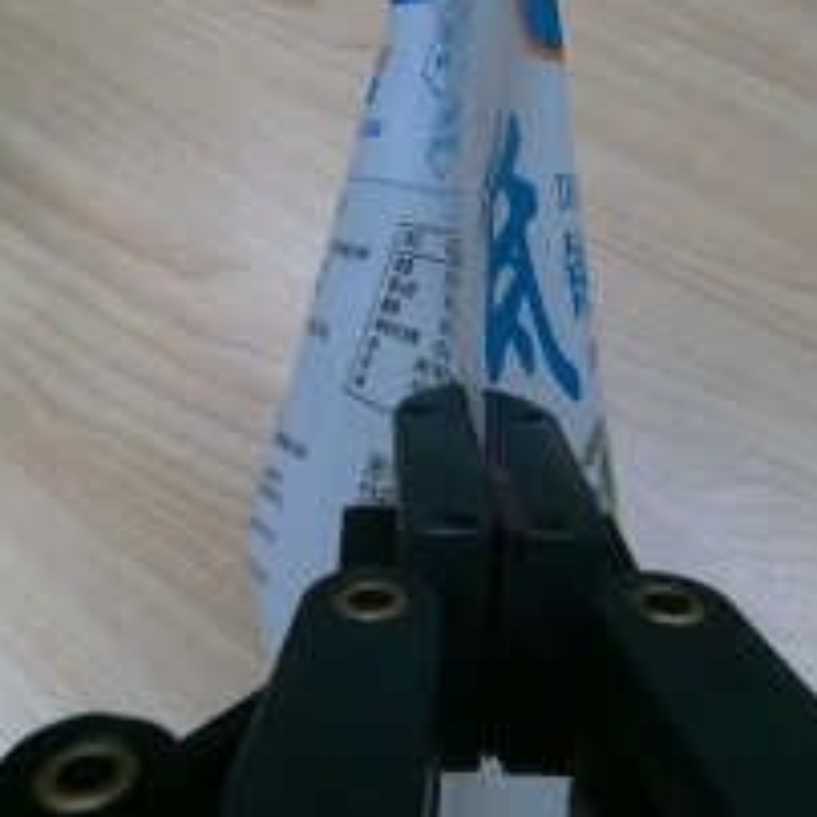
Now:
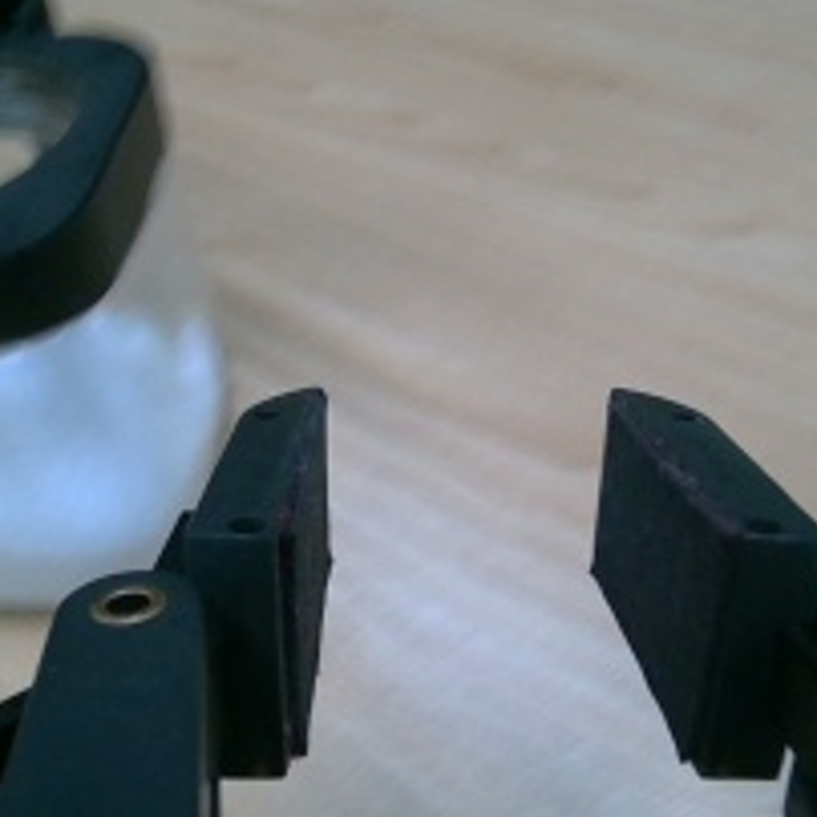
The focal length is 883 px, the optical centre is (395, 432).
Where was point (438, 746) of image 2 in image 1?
[73, 480]
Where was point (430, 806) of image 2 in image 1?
[63, 516]
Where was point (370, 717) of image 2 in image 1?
[32, 463]
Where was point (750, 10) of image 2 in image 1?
out of view
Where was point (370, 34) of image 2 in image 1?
out of view
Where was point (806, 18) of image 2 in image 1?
out of view
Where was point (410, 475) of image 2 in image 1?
[78, 286]
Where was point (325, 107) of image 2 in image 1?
out of view
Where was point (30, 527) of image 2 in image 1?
out of view
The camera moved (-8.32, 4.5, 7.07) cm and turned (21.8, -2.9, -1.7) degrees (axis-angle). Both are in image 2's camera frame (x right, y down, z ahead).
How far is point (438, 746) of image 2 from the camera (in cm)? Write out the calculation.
Same point in image 1: (73, 480)
Lens distortion: small
Corrected for the turn = (73, 480) rotated by (-21.8, 2.9, 1.7) degrees = (88, 827)
Disparity in x = 88 − 438 = -350 px
Pixels from centre = 88 − 395 = -307 px
Depth = (focal length × move right − pixels from centre × move ahead) / disparity = (883 × (-8.32) − (-307) × 7.07) / (-350) = (-7346.56 − (-2170.49)) / (-350) = -5176.07 / (-350) = 14.8 cm
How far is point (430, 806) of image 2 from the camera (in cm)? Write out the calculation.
Same point in image 1: (63, 516)
Lens distortion: small
Corrected for the turn = (63, 516) rotated by (-21.8, 2.9, 1.7) degrees = (71, 870)
Disparity in x = 71 − 430 = -359 px
Pixels from centre = 71 − 395 = -324 px
Depth = (focal length × move right − pixels from centre × move ahead) / disparity = (883 × (-8.32) − (-324) × 7.07) / (-359) = (-7346.56 − (-2290.68)) / (-359) = -5055.88 / (-359) = 14.1 cm
